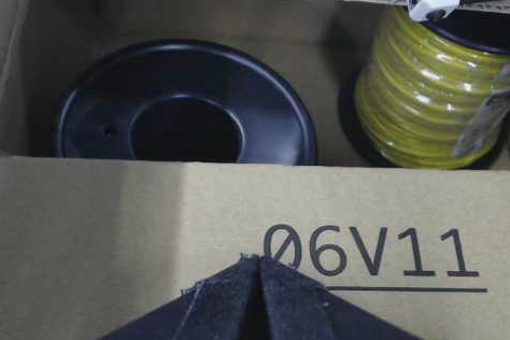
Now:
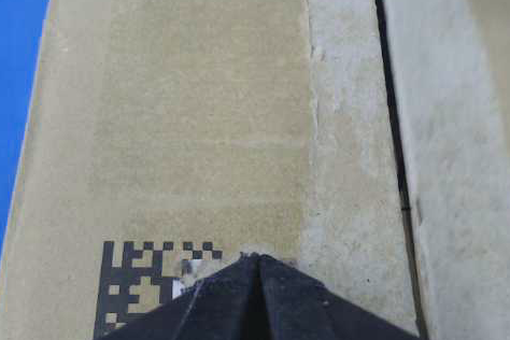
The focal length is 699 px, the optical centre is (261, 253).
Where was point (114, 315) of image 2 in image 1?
out of view
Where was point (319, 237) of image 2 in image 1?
out of view
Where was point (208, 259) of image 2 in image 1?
out of view
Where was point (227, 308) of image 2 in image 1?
on the gripper
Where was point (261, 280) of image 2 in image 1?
on the gripper
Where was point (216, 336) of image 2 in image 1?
on the gripper
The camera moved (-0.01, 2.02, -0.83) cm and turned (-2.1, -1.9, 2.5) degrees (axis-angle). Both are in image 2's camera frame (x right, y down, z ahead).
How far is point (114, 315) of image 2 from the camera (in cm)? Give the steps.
In image 1: out of view, so can't triangulate
Depth ~ 16.8 cm
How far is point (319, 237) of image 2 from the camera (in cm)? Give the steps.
In image 1: out of view, so can't triangulate
Depth ~ 18.0 cm
